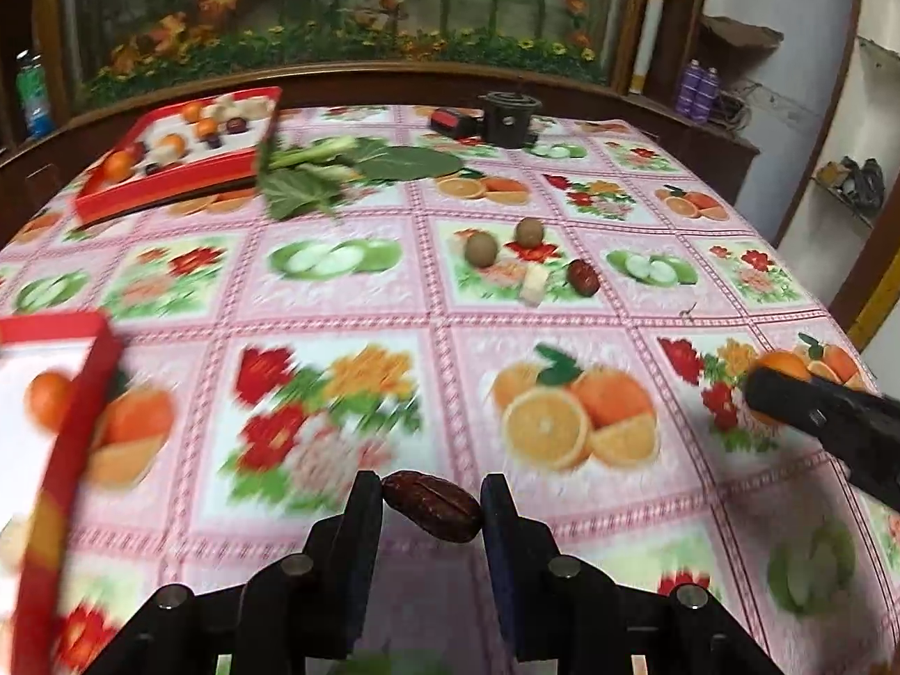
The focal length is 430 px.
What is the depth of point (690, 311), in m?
0.27
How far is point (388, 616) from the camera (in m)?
0.13
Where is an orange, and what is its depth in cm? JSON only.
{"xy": [611, 396], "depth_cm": 20.9}
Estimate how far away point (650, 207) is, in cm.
37.2
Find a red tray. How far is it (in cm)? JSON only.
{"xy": [205, 170], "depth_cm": 30.7}
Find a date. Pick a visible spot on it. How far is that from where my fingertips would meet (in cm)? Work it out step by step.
Where the fingertips would meet: pixel (430, 485), depth ~ 13.1 cm
Date: pixel (433, 504), depth ~ 11.2 cm
Forward = object depth - fingertip depth = 11.2 - 13.1 = -1.9 cm
Right of the fingertips ~ 0.1 cm
Down from the fingertips ~ 0.0 cm
Distance = sqrt(forward**2 + right**2 + down**2) = sqrt((-1.9)**2 + 0.1**2 + 0.0**2) = 1.9 cm
